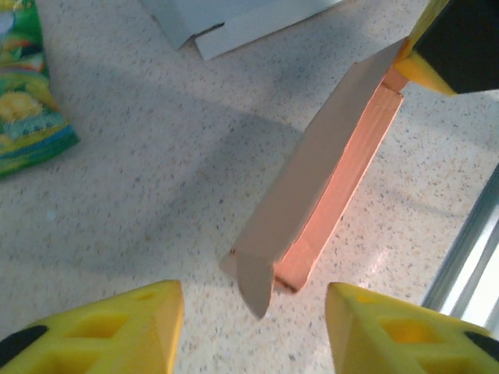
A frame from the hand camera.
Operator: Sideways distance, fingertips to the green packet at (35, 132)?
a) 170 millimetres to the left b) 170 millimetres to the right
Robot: a
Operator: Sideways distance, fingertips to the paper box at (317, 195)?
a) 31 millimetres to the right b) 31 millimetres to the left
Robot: a
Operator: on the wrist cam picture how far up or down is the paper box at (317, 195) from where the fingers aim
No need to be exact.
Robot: 2 millimetres up
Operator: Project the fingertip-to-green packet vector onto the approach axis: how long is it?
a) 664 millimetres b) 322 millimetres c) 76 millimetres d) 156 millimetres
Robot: d
